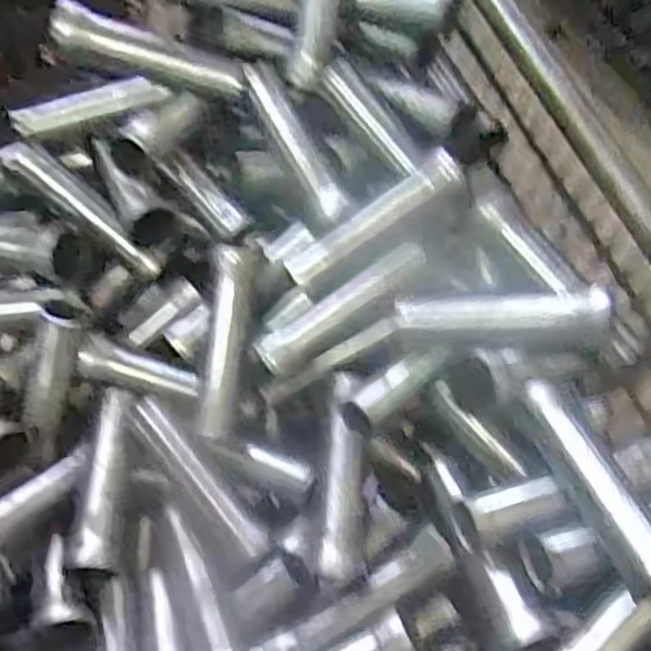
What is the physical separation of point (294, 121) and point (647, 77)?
0.815 m

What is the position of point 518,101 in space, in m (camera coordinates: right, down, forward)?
(0.200, -0.232, 0.787)

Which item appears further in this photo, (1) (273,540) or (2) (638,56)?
(2) (638,56)

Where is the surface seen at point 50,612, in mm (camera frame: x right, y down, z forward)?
(-251, 262, 664)

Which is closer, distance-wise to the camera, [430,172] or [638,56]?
[430,172]

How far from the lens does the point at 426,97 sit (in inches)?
29.99

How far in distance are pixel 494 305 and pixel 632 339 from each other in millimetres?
122

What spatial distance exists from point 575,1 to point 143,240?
3.391ft

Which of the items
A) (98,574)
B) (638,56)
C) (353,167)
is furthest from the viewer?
(638,56)

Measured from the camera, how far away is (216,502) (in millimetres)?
751

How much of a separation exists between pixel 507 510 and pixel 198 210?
0.426 m

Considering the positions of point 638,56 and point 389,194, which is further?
point 638,56

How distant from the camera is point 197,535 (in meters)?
0.745

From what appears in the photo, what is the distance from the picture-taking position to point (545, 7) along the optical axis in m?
1.441

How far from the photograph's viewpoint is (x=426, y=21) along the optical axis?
2.545 feet

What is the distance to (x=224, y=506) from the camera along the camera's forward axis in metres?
0.749

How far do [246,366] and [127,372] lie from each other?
0.410 ft

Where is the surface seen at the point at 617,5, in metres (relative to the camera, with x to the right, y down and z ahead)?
(0.502, -0.549, 1.313)

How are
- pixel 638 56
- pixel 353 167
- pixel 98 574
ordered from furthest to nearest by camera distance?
pixel 638 56
pixel 353 167
pixel 98 574

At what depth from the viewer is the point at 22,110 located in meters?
0.810

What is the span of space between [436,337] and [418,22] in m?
0.329

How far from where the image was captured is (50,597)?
2.202 ft

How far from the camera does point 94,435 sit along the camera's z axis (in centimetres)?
75.5
